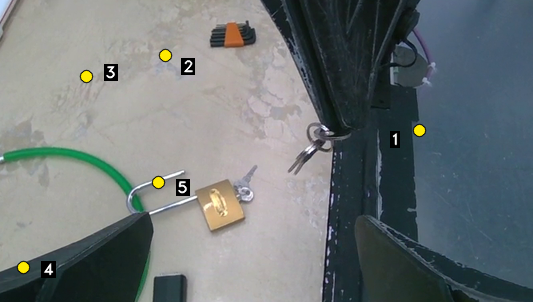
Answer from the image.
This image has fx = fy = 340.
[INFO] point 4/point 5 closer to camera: Point 4.
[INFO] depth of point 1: 50.3 cm.
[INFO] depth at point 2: 56.6 cm.
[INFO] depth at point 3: 53.6 cm.
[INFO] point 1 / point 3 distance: 51.1 cm.
